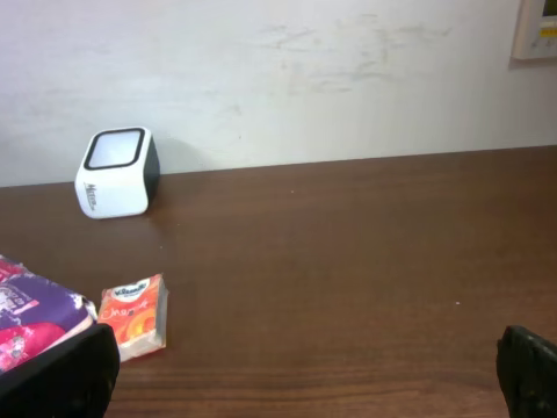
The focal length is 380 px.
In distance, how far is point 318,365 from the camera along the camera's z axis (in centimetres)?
28.6

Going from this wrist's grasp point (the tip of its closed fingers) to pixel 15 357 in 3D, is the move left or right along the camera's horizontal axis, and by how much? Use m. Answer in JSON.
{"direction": "left", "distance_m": 0.189}

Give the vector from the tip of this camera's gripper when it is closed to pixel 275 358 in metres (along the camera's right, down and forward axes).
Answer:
(-0.008, 0.083, 0.202)

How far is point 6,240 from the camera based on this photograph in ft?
1.654

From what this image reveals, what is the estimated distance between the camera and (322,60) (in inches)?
21.74

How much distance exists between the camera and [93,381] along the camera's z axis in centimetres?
8.8

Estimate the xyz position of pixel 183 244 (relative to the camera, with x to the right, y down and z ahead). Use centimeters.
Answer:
(-11.1, 4.2, 45.4)

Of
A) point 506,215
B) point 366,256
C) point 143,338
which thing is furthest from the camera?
point 506,215

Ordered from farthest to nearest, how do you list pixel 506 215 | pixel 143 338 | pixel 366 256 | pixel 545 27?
pixel 545 27 → pixel 506 215 → pixel 366 256 → pixel 143 338

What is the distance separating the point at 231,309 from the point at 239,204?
0.200 m

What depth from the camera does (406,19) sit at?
51.8 centimetres

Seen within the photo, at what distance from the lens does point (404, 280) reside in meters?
0.356

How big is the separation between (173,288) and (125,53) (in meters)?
0.369

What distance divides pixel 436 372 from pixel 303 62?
1.470ft

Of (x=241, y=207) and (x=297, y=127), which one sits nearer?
(x=241, y=207)

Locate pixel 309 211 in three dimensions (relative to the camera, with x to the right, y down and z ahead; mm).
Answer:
(41, 4, 489)

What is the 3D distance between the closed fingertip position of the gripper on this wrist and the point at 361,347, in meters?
0.223

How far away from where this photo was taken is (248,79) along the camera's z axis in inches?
22.42

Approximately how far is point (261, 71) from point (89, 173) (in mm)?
279

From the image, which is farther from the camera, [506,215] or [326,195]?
[326,195]

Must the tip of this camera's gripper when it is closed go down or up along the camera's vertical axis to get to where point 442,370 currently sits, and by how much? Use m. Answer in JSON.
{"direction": "down", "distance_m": 0.085}

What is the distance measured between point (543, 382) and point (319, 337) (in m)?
0.247

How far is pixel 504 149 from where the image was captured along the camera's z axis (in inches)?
23.84

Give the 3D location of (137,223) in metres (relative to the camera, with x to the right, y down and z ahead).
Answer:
(-0.186, 0.019, 0.512)

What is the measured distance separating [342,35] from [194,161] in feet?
1.012

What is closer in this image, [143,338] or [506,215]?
[143,338]

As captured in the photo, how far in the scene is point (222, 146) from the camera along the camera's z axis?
0.626m
